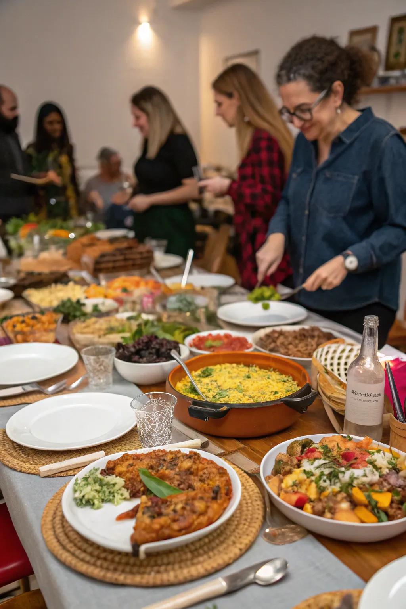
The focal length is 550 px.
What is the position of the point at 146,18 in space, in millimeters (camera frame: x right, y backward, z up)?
(-748, -7309, 3781)

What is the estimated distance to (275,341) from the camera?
6.40ft

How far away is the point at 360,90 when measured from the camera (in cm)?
253

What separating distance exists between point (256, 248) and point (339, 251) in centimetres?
99

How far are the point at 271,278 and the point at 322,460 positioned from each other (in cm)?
233

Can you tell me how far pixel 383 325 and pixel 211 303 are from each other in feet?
2.85

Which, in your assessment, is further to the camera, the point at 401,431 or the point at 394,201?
the point at 394,201

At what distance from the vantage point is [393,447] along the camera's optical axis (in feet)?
4.00

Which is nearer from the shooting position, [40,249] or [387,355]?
[387,355]

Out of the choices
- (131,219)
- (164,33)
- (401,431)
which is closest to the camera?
(401,431)

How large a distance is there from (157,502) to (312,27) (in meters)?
5.89

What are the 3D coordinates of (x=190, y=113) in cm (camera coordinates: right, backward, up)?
(-19, -802, 277)

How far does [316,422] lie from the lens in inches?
58.4

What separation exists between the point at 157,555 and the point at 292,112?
1.95 meters

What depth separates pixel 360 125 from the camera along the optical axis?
239 centimetres

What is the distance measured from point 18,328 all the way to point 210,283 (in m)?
1.19

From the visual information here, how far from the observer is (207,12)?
7629mm

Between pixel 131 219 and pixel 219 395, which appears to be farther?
pixel 131 219

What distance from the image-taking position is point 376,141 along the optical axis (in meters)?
2.34

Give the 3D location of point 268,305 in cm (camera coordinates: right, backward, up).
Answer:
(29, -243, -1)

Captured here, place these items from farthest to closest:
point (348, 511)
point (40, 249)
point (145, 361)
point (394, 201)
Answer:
point (40, 249) > point (394, 201) > point (145, 361) > point (348, 511)

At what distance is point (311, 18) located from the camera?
227 inches

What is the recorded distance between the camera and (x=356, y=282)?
8.30 feet
